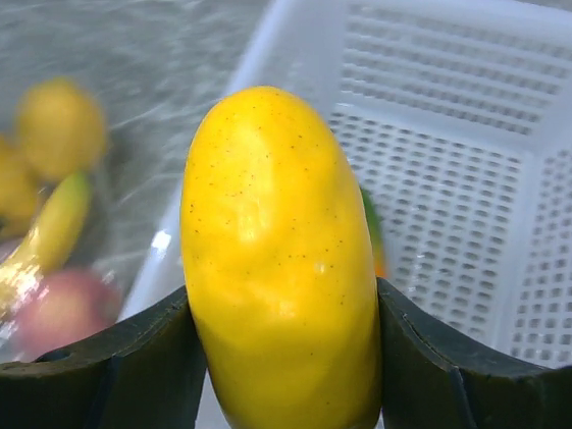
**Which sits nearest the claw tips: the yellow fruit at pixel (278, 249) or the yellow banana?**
the yellow fruit

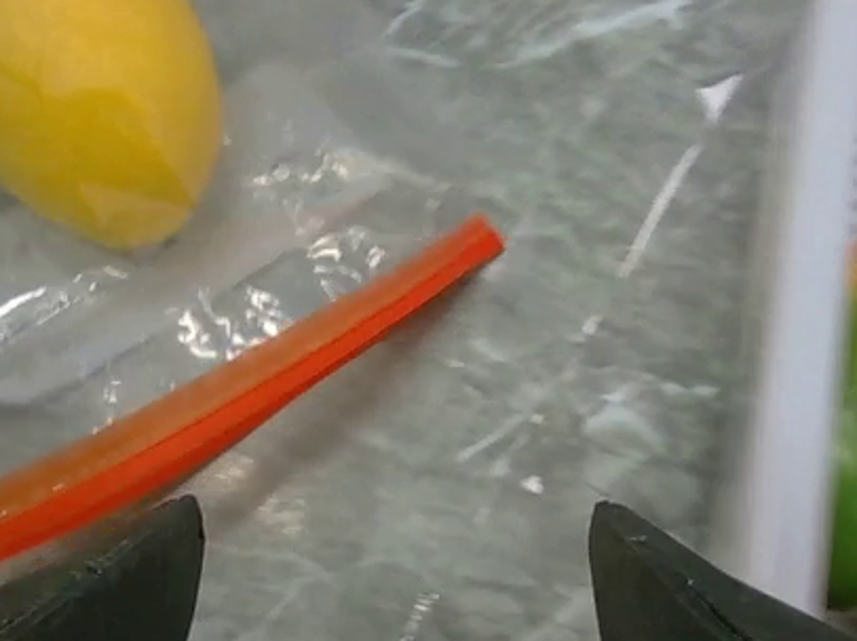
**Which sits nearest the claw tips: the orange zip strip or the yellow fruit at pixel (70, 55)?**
the orange zip strip

